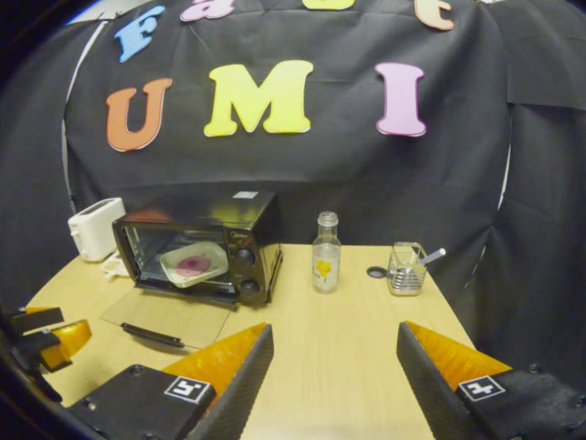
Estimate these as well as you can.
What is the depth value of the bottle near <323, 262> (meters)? 0.491
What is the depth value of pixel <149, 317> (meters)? 0.424
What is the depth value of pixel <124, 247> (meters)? 0.463
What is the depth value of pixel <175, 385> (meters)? 0.066
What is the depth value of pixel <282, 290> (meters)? 0.526
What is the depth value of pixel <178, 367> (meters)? 0.086
